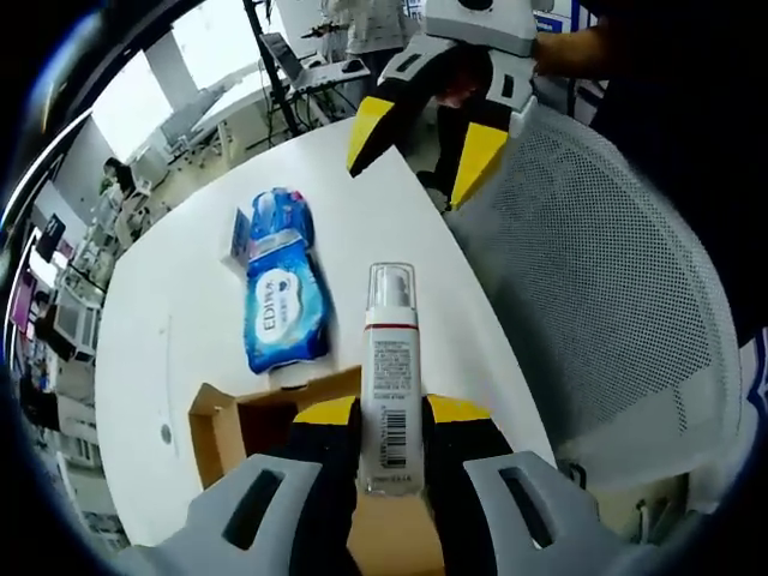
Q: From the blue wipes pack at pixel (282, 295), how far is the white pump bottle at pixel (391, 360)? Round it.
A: 25 centimetres.
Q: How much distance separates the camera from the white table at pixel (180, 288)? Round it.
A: 40 centimetres.
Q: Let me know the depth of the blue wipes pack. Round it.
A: 31 centimetres.
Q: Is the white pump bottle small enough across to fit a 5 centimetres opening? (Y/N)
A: Y.
